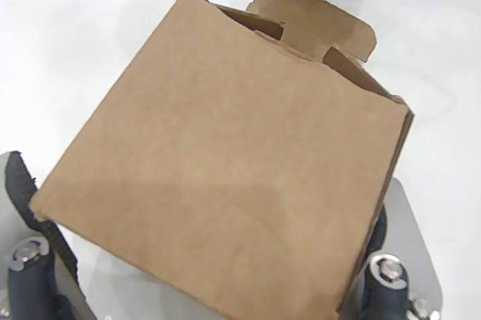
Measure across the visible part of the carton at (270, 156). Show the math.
Physical span ≈ 8.4 cm
Endpoints: (120, 75), (378, 215)
Span in pixels = √((378 − 120)² + (215 − 75)²) = 294 px
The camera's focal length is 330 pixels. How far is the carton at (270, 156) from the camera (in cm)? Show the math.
Distance from the camera = focal length × physical span ÷ span in pixels = 330 × 8.4 ÷ 294 = 9.4 cm
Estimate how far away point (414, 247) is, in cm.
8.9
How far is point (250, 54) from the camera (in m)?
0.102
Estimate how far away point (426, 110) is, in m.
0.198
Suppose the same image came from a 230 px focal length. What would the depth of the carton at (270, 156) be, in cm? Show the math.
Distance from the camera = focal length × physical span ÷ span in pixels = 230 × 8.4 ÷ 294 = 6.6 cm
